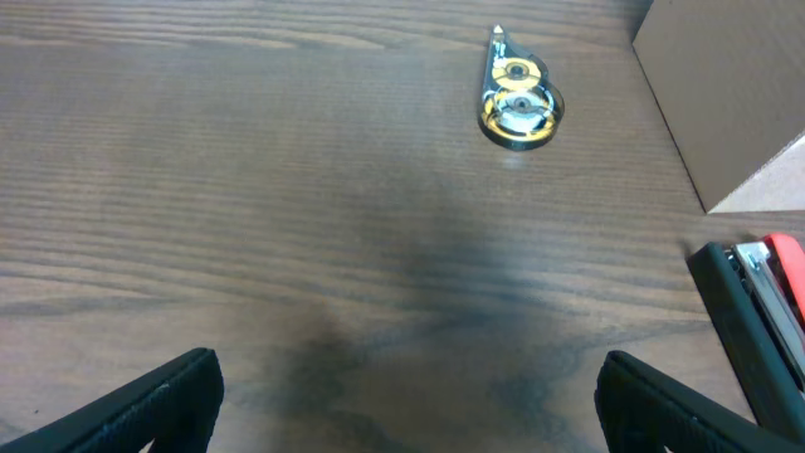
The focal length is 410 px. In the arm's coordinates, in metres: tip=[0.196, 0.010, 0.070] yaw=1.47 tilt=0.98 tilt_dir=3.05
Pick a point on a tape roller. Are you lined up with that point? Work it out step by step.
Tape roller: pixel (521, 111)
Spot straight below the gripper: (407, 410)
Offset right in the picture ~ 0.063 m
Offset up in the picture ~ 0.151 m
Picture right, in the arm's axes = (cos(yaw), sin(yaw)) = (cos(1.47), sin(1.47)) = (0.101, 0.995)
Picture up, in the arm's axes = (-sin(yaw), cos(yaw)) = (-0.995, 0.101)
Move = offset right * picture right + offset up * picture up = 0.063 * (0.101, 0.995) + 0.151 * (-0.995, 0.101) = (-0.144, 0.078) m
New position = tip + move = (0.196, 0.010) + (-0.144, 0.078) = (0.052, 0.088) m
Length of the move = sqrt((-0.144)**2 + 0.078**2) = 0.164 m
Lined up (within 0.02 m)? 0.164 >= 0.02, so no
